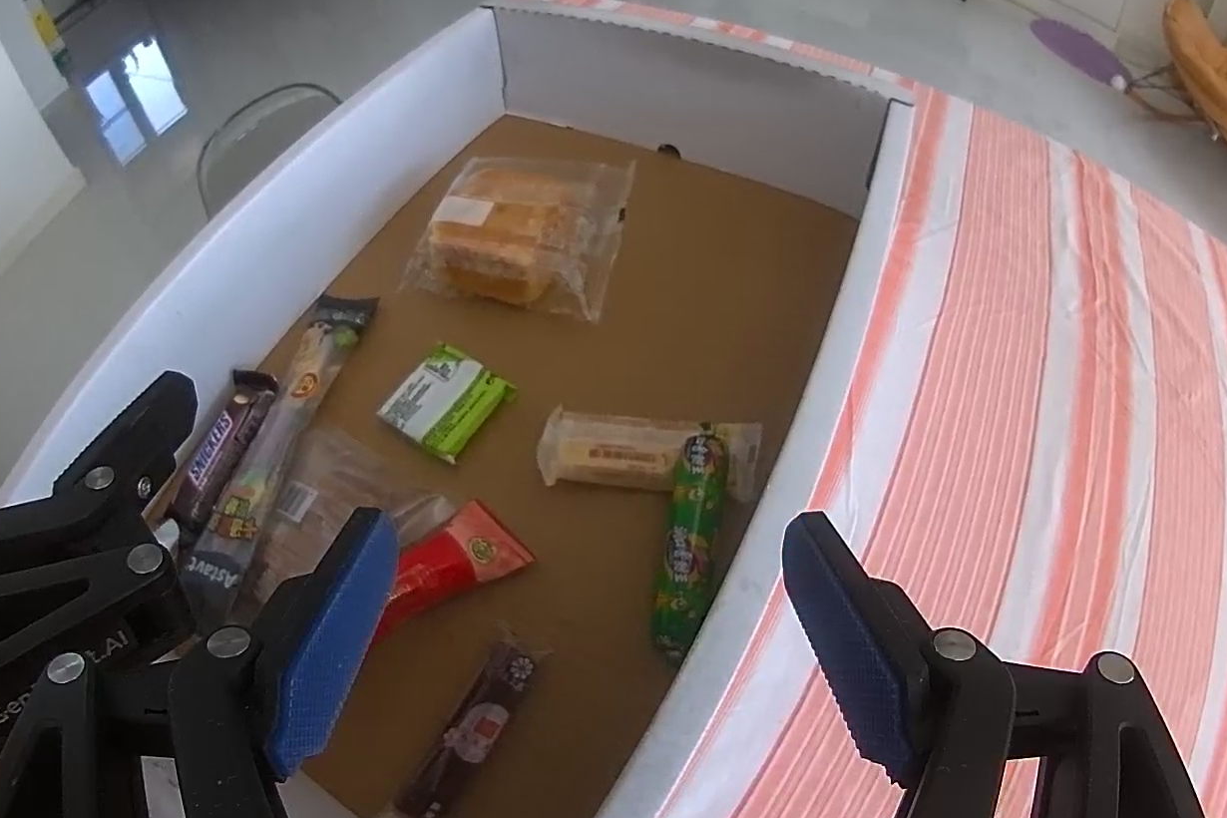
I need the actual distance from the dark bar at column 472, row 732 to the white-walled cardboard box at column 272, row 213, not the on-screen one. [cm] Reply in plain English. -> Just about 27.4 centimetres.
Estimate how far from the lens the cream wafer pack is. [cm] Reply in plain English. -> About 27.0 centimetres.
How far back from the lens is the green-white packet (cm)? Reply in plain English. -> 29.6 centimetres.
Could you estimate how far the striped pink-and-white tablecloth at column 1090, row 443 is from the camera (cm)? Reply in plain English. -> Roughly 25.9 centimetres from the viewpoint.
which one closer to camera, the red pouch or the wrapped bread? Reply in plain English. -> Looks like the red pouch.
